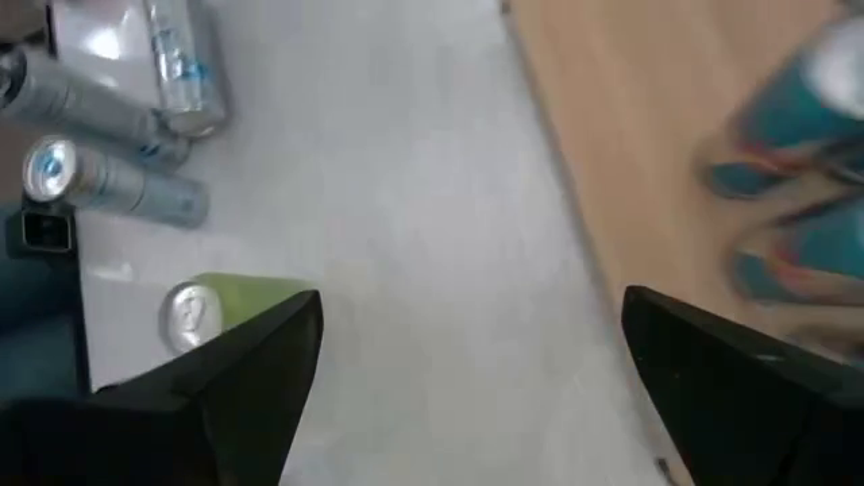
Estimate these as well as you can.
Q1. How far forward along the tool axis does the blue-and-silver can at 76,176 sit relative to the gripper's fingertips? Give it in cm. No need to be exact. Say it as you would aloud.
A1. twenty-three centimetres

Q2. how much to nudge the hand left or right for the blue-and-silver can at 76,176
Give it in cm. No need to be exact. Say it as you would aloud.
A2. twenty-eight centimetres to the left

